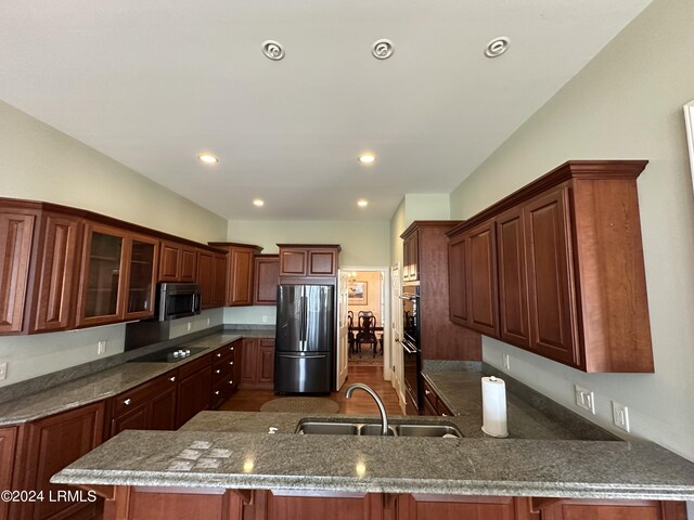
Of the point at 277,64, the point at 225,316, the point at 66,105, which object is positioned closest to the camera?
the point at 277,64

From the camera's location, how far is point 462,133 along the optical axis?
2330 millimetres

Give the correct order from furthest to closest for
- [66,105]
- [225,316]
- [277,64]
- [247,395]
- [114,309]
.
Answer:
[225,316], [247,395], [114,309], [66,105], [277,64]

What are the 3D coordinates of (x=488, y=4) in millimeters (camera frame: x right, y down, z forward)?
(640, -1154, 1269)

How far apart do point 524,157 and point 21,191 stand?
3.78 m

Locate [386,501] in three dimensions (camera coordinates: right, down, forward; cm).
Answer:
(16, 95, 110)

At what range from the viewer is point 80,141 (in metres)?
2.53

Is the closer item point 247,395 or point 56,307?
point 56,307

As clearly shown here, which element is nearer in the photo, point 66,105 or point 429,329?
point 66,105

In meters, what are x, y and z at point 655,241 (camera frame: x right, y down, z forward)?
(1.32, -0.08, 1.20)

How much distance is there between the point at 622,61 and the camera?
1.36 m

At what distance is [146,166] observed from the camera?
10.1 feet

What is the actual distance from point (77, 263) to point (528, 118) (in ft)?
11.7

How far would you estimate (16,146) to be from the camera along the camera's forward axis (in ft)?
6.77

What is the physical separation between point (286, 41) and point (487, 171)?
7.00 feet

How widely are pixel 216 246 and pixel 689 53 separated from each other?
5.23 m

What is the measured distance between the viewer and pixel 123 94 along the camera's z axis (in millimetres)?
1876

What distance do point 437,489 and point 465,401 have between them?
1.32 metres

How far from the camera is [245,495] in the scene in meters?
1.08

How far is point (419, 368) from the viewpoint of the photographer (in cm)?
296

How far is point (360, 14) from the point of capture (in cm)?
132

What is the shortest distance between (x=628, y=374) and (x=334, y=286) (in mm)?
3703

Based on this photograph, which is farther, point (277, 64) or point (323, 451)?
point (277, 64)
